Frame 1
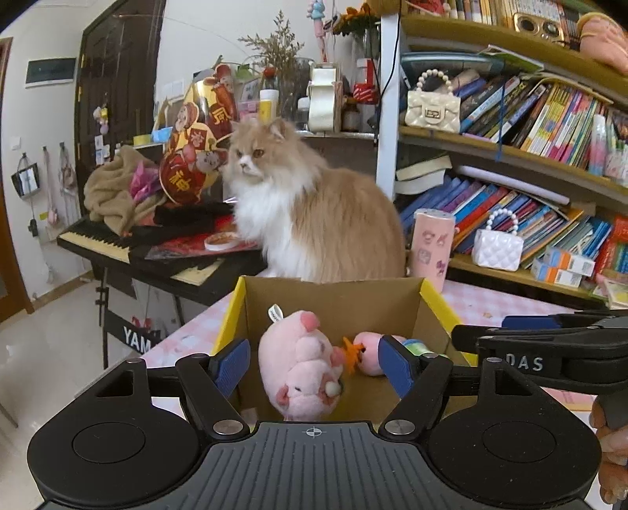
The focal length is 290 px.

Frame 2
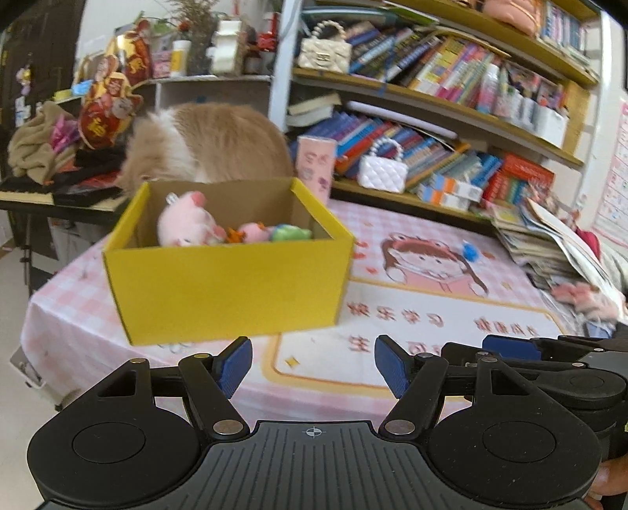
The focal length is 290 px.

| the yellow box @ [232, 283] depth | 26 cm |
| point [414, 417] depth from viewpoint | 6 cm |
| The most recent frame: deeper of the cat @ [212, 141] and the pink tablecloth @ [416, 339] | the cat |
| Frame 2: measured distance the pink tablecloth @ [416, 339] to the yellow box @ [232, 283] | 23 cm |
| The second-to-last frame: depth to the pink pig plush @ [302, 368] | 24 cm |
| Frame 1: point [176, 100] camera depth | 104 cm |
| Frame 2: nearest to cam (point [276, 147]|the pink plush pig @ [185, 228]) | the pink plush pig @ [185, 228] |
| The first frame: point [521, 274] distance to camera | 59 cm |
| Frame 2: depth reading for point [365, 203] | 79 cm |
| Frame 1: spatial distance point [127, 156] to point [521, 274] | 137 cm |
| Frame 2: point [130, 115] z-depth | 69 cm |
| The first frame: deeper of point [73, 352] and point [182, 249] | point [73, 352] |
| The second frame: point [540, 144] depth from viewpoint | 59 cm |
